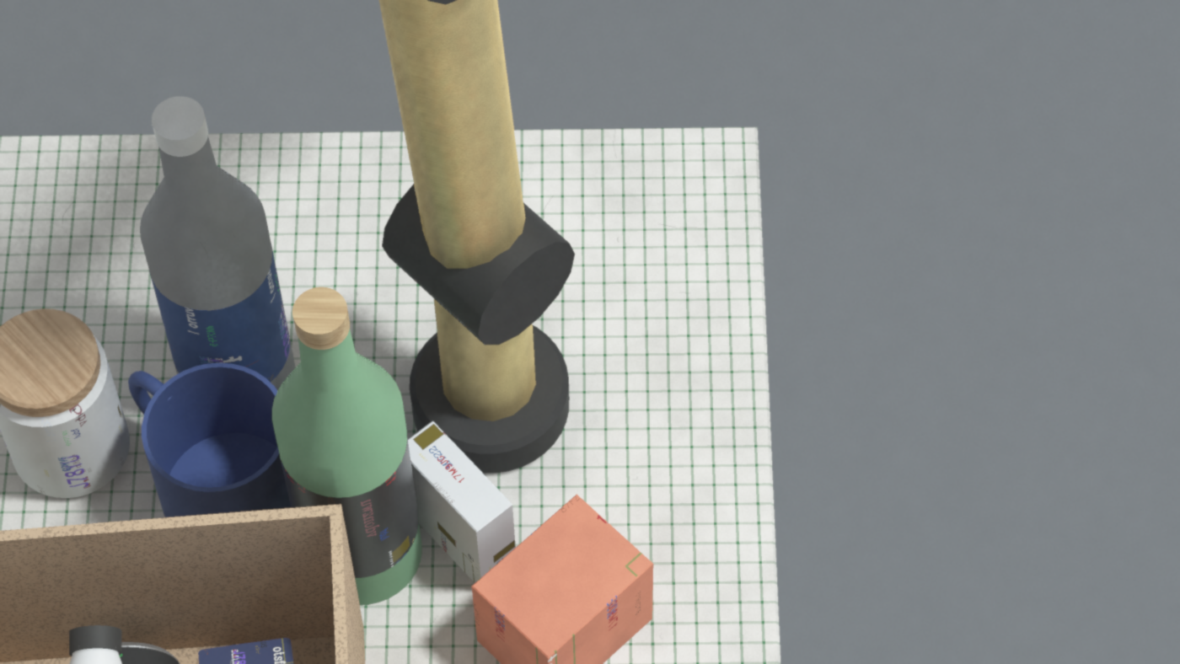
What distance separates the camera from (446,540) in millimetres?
1856

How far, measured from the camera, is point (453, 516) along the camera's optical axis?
1.806 meters

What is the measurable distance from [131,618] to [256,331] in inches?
7.57

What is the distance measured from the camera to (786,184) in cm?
309.4

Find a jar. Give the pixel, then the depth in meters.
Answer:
(59,404), 1.795 meters

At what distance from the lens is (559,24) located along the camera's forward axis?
3200mm

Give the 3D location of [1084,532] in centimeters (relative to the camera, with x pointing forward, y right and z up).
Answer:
(288.8, 48.3, -19.6)

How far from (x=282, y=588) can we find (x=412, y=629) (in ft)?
0.352

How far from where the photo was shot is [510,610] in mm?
1764

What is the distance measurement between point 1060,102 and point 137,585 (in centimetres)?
163.2

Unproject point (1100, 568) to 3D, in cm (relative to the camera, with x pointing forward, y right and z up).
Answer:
(286.9, 49.5, -22.9)

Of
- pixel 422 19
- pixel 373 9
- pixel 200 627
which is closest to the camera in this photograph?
pixel 422 19

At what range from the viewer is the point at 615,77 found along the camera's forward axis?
316.4 cm

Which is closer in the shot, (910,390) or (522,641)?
(522,641)

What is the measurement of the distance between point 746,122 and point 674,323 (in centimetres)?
120.1

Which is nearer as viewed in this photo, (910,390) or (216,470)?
(216,470)

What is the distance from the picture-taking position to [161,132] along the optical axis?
1674mm

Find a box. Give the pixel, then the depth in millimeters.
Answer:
(565,593), 1770 millimeters

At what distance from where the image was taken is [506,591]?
1771 mm
